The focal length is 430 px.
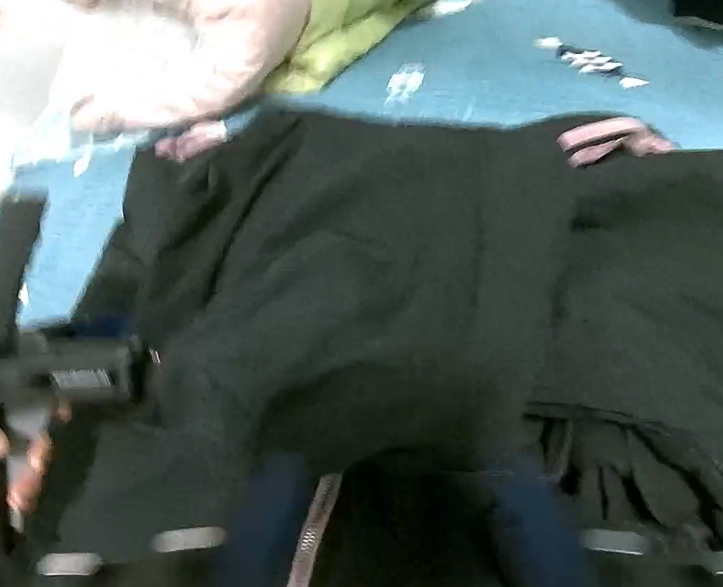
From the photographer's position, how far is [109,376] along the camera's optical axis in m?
0.183

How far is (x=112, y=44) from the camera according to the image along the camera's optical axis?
528 mm

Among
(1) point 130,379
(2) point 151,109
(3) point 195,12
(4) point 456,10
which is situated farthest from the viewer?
(4) point 456,10

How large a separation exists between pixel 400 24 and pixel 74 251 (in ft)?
2.066

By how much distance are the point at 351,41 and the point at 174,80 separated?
0.253 m

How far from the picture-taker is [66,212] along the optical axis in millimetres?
580

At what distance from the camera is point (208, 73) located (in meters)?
0.492

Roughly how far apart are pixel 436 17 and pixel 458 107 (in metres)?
0.339

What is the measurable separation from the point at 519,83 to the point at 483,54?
0.102 metres

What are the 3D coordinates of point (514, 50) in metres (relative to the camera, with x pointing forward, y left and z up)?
(0.544, -0.214, 0.369)

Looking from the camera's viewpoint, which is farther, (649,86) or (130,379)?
(649,86)

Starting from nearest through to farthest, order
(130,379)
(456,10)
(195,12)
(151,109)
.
(130,379) → (195,12) → (151,109) → (456,10)

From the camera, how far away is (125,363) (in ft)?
0.611

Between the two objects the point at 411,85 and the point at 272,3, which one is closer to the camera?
the point at 272,3

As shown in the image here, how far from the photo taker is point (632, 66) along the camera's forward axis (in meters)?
0.481

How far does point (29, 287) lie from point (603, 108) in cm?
79.7

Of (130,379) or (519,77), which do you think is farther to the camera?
(519,77)

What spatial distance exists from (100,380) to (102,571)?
0.464 feet

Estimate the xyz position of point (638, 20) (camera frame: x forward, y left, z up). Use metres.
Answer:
(0.572, -0.495, 0.542)

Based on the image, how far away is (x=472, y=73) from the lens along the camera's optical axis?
0.518 meters

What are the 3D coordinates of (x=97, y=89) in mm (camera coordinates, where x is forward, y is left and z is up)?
(558, 435, 347)

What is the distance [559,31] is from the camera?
1.859ft

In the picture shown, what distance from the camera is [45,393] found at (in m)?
0.171
